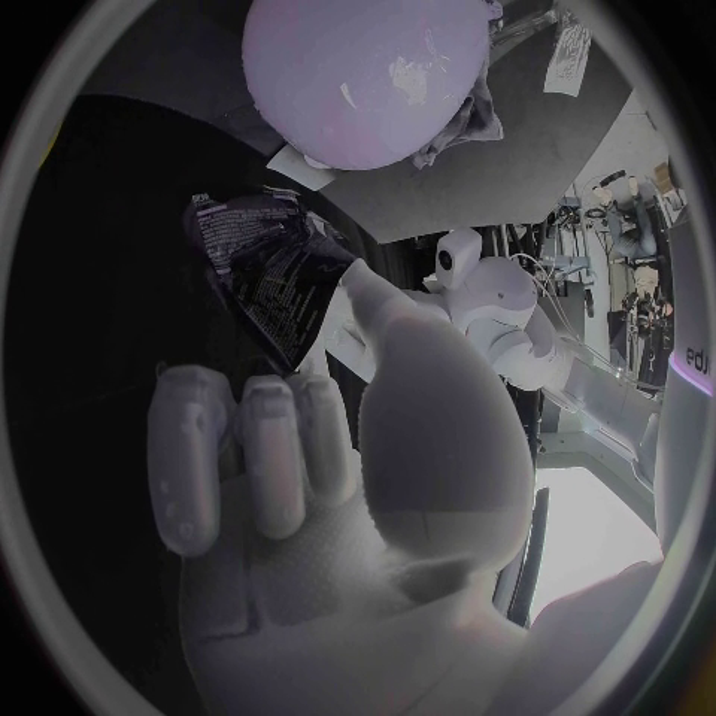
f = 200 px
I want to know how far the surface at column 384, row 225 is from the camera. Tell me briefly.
Measured from the camera, the surface at column 384, row 225 is 56.4 cm away.
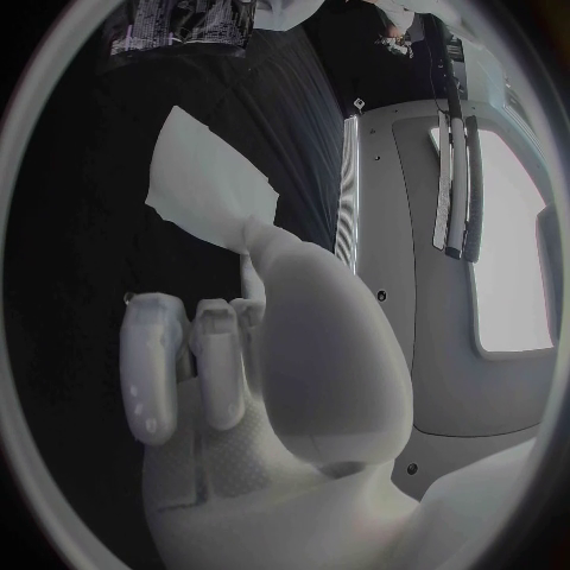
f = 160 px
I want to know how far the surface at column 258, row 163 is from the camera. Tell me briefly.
Measured from the camera, the surface at column 258, row 163 is 71.8 cm away.
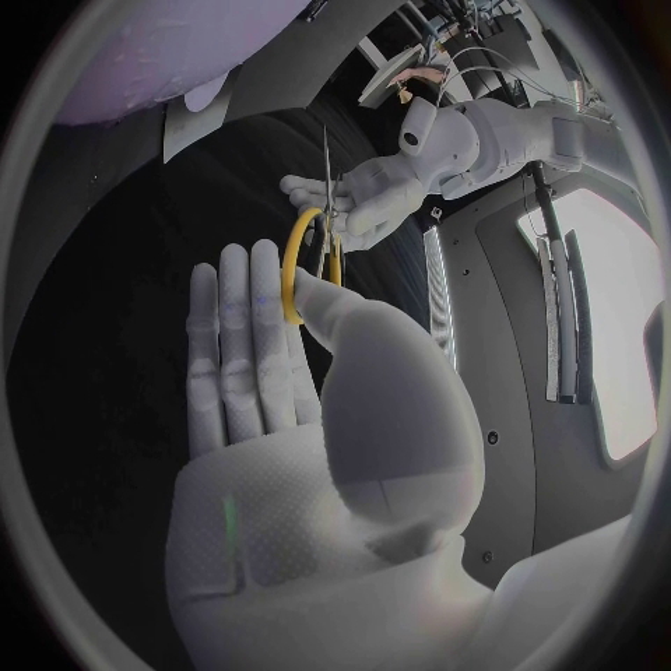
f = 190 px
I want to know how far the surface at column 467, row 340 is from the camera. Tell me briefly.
Measured from the camera, the surface at column 467, row 340 is 138.0 cm away.
